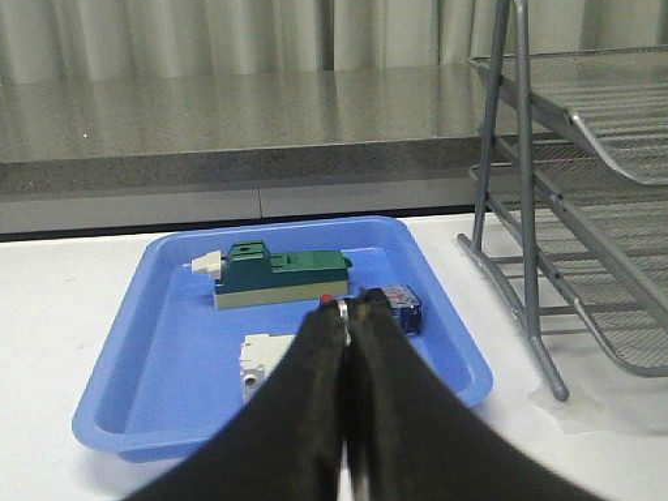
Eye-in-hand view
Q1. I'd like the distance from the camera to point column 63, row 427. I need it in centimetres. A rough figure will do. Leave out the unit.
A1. 45

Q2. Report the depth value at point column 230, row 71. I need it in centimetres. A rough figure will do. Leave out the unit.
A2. 130

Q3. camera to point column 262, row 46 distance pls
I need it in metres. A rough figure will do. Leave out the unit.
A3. 1.28

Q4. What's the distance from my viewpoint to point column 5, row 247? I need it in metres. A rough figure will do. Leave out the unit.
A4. 0.74

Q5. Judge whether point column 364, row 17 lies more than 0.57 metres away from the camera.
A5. yes

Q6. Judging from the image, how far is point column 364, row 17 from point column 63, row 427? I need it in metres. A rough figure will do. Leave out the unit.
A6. 1.04

